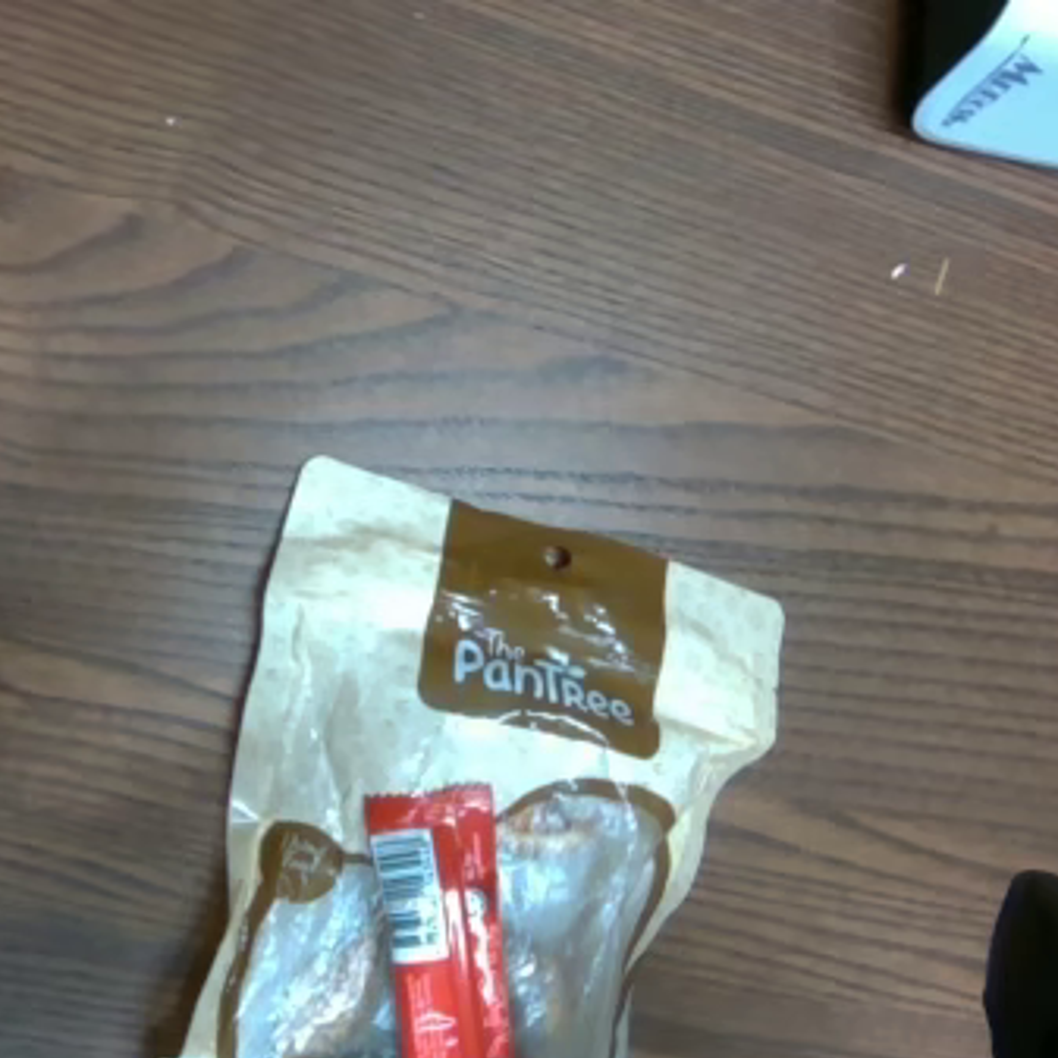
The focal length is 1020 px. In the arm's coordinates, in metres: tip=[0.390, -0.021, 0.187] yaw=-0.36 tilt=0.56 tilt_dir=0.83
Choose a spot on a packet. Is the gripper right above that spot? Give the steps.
Packet: pixel (500, 657)
Going straight down, the gripper lands at: (276, 735)
Error right in the picture ≈ 0.059 m
Error up in the picture ≈ 0.021 m
Picture right, in the arm's axes = (cos(yaw), sin(yaw)) = (cos(-0.36), sin(-0.36)) = (0.936, -0.352)
Picture up, in the arm's axes = (-sin(yaw), cos(yaw)) = (0.352, 0.936)
Move = error right × picture right + error up × picture up = 0.059 × (0.936, -0.352) + 0.021 × (0.352, 0.936) = (0.063, -0.001) m
Goal = tip + move = (0.390, -0.021) + (0.063, -0.001) = (0.453, -0.022) m
Length of the move = √(0.063² + (-0.001)²) = 0.063 m
Lined up (within 0.02 m)? 0.063 ≥ 0.02, so no
